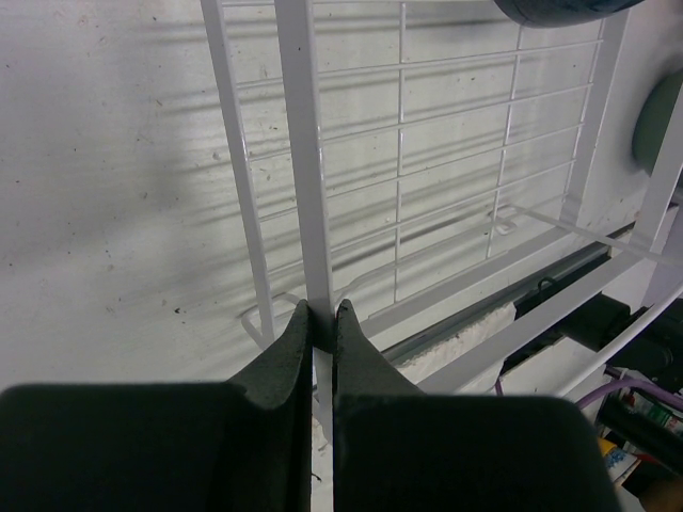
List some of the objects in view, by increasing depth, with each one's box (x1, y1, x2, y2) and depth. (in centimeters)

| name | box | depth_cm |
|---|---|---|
| black plastic part | [608, 336, 673, 375] | 38.5 |
| green round object | [632, 69, 683, 174] | 43.2 |

